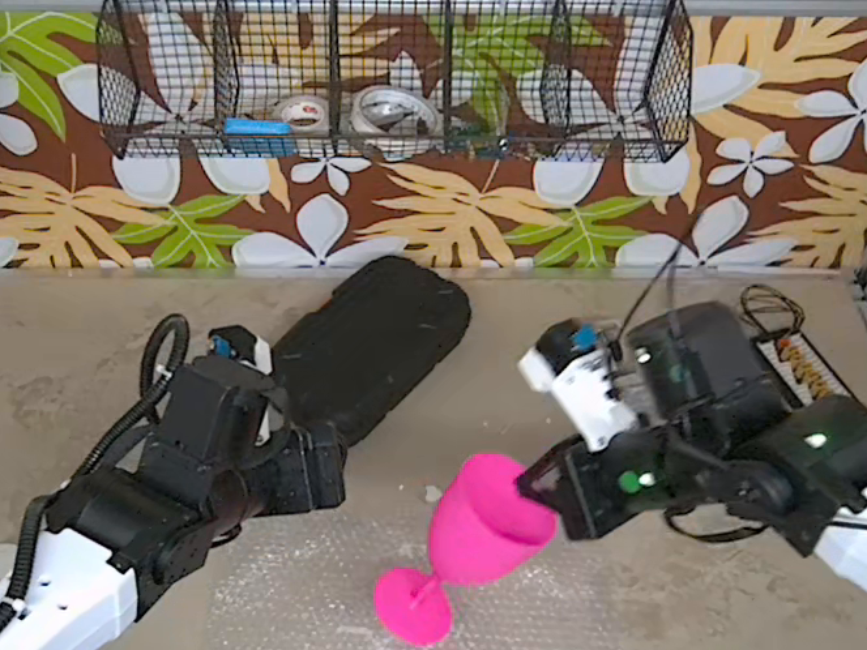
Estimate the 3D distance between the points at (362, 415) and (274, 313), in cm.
23.9
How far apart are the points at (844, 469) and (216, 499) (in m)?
0.38
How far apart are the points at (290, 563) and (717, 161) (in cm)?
68.4
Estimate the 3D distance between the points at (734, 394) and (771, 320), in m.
0.65
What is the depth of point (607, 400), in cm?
66.9
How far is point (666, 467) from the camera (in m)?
0.62
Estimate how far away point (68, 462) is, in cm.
105.8
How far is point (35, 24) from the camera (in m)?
0.99
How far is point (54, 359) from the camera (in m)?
1.15
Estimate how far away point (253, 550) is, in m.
0.97
